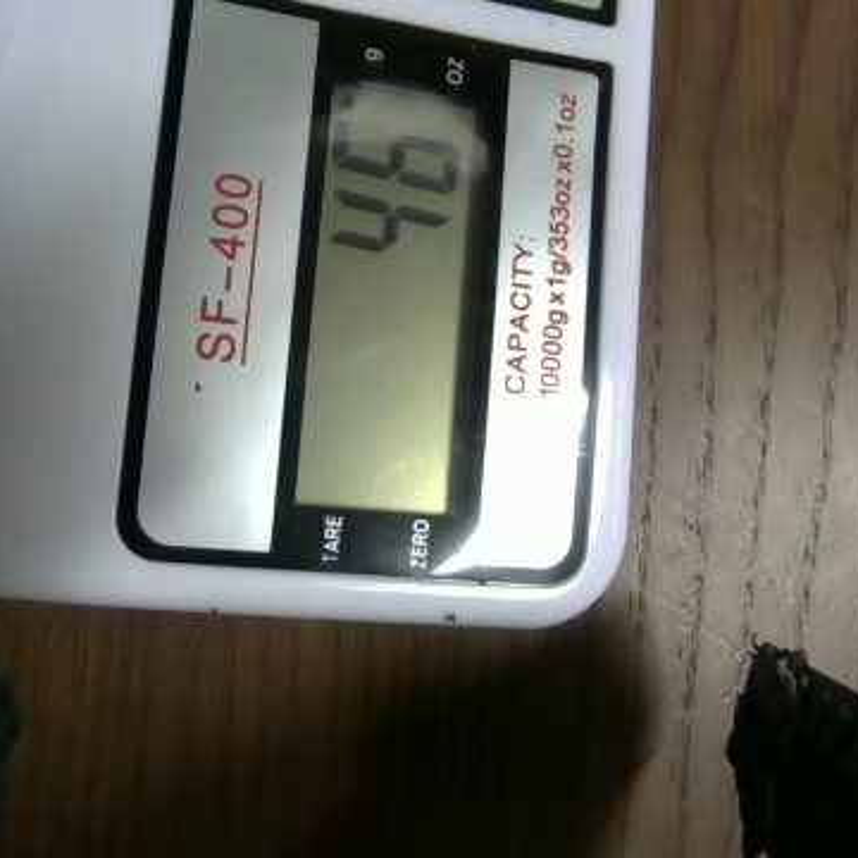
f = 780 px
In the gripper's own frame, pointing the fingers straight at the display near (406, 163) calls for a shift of 4mm to the right and 59mm up.
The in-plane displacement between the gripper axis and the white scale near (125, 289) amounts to 29mm to the left and 47mm up.
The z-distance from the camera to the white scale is 90mm.
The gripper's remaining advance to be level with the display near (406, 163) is 32mm.
